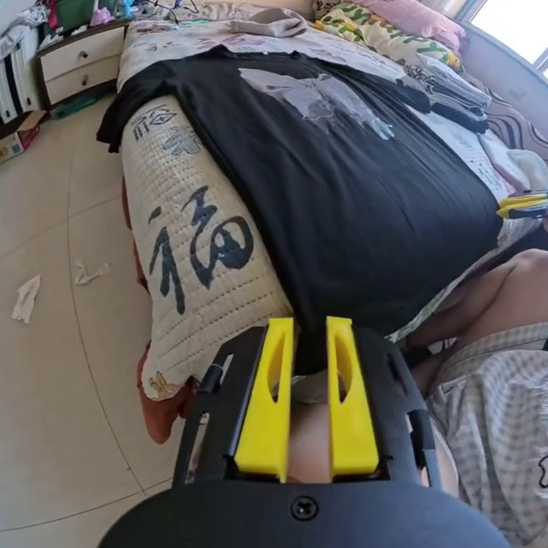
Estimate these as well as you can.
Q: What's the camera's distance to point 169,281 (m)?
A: 0.193
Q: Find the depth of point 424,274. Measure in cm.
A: 25.4
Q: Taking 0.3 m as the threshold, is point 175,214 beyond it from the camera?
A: no
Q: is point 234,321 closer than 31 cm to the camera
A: yes
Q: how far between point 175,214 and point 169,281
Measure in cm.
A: 6.1
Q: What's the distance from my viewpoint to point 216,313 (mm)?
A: 180
